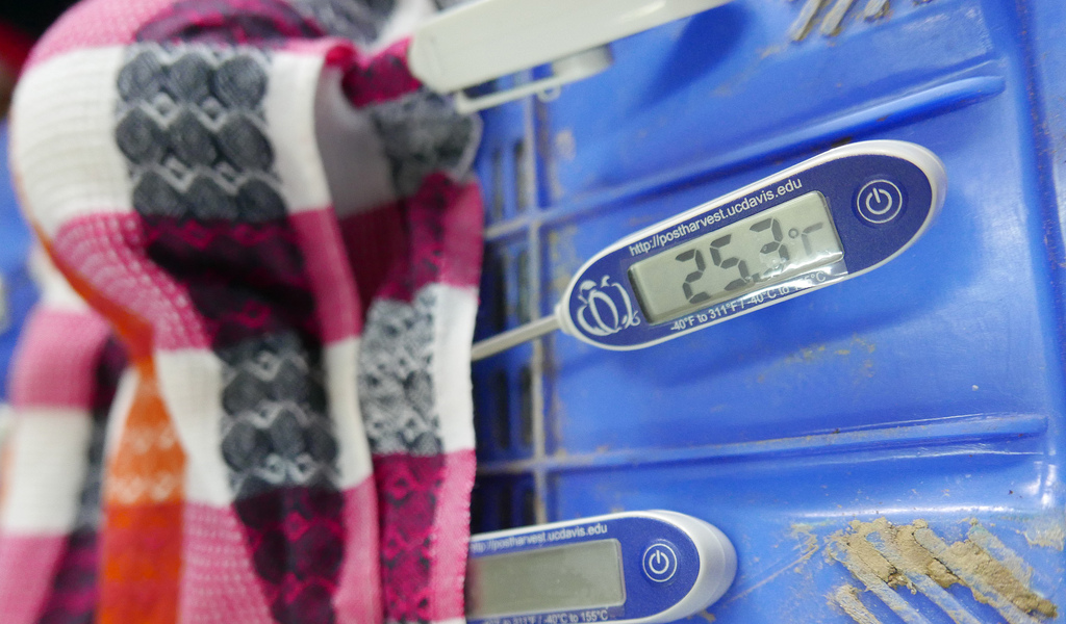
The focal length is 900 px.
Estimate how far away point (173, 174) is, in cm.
21.0
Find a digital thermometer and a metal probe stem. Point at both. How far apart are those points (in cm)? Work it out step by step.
Digital thermometer: pixel (749, 250), depth: about 18.2 cm
Metal probe stem: pixel (514, 338), depth: about 22.0 cm
Gap across the image: about 5.2 cm
Depth gap = 22.0 - 18.2 = 3.8 cm
Straight-line distance = sqrt(gap across the image^2 + depth gap^2) = sqrt(5.2^2 + 3.8^2) = 6.4 cm
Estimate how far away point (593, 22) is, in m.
0.198
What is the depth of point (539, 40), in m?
0.203
